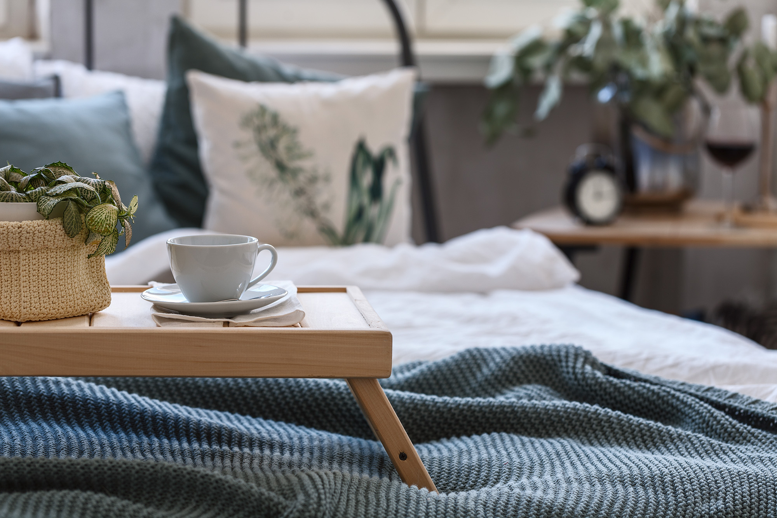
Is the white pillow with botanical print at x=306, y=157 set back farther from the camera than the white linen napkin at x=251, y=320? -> yes
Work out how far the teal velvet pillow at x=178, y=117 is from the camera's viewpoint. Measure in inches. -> 81.5 in
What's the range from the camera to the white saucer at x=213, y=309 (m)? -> 1.124 m
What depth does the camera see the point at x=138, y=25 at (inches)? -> 93.6 in
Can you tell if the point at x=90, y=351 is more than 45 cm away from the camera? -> yes
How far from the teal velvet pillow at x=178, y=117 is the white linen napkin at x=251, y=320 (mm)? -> 1044 mm
